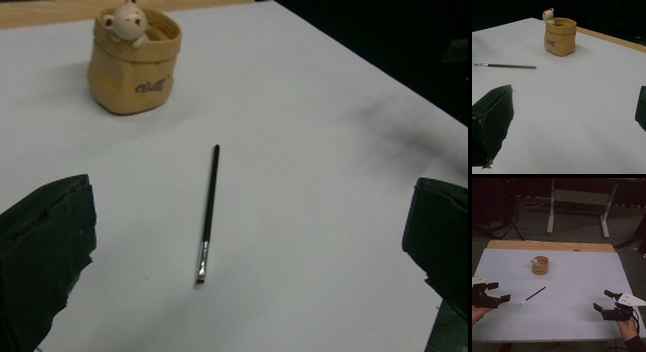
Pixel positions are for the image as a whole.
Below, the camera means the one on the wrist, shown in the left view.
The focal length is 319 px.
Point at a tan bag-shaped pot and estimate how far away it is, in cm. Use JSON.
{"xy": [134, 64], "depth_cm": 27.7}
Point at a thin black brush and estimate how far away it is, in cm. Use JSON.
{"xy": [210, 211], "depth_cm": 26.6}
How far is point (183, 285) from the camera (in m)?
0.221
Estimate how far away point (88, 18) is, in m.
0.451
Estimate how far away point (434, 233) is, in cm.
7.8
